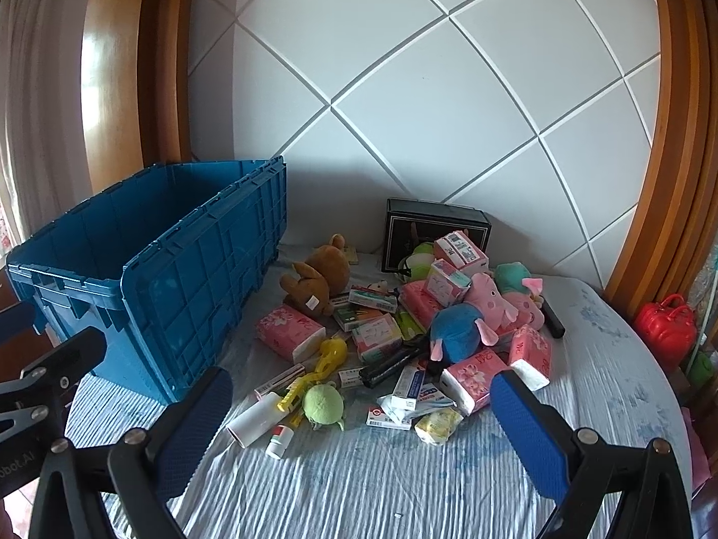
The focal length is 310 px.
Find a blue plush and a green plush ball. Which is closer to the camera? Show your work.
Blue plush: pixel (456, 331), depth ≈ 51.6 cm
Green plush ball: pixel (323, 403), depth ≈ 44.2 cm
Depths: 44.2 < 51.6
Closer: green plush ball
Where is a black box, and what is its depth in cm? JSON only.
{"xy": [430, 227], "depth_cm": 76.4}
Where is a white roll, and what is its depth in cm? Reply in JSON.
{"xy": [254, 420], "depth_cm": 41.4}
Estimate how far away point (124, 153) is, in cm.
67.8
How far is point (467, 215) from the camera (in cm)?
78.8
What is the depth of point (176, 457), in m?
0.07
